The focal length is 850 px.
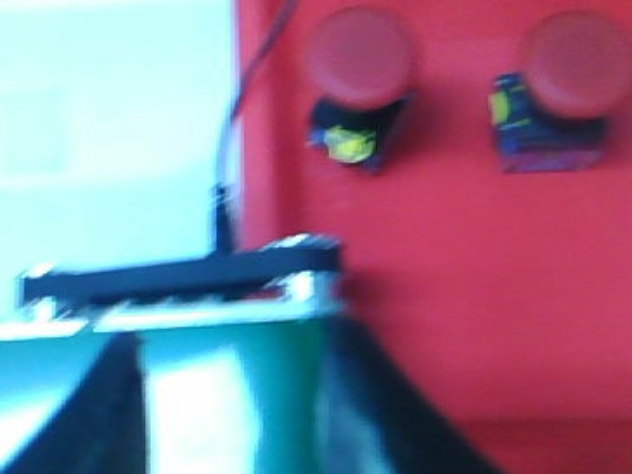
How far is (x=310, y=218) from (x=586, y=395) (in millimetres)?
120

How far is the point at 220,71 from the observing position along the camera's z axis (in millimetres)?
370

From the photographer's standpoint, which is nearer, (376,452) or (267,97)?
(376,452)

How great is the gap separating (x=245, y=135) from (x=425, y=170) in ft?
0.25

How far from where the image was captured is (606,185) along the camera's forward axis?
35.4 centimetres

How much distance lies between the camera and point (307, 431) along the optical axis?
26.3 cm

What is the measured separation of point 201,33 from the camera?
0.37 meters

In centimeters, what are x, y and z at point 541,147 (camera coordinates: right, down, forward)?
(8.3, -3.4, 32.6)

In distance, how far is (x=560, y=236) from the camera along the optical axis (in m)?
0.35

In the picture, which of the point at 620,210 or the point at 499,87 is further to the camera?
the point at 620,210

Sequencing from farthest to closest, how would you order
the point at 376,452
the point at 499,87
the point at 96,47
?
the point at 96,47, the point at 499,87, the point at 376,452

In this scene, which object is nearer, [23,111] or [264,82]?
[264,82]

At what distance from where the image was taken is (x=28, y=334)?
26.9 centimetres

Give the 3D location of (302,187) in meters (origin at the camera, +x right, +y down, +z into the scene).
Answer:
(-0.006, -0.020, 0.351)

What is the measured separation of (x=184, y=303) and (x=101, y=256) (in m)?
0.08

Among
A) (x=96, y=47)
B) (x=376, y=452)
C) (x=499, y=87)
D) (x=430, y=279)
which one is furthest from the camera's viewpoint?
(x=96, y=47)

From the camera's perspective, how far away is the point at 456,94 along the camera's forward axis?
36.4cm

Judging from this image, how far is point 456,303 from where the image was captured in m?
0.34

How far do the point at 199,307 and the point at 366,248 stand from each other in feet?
0.31

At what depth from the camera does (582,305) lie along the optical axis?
13.47 inches

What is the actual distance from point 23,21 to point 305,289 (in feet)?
0.66

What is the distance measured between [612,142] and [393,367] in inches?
11.10

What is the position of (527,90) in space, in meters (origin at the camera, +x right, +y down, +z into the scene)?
(0.076, -0.054, 0.317)
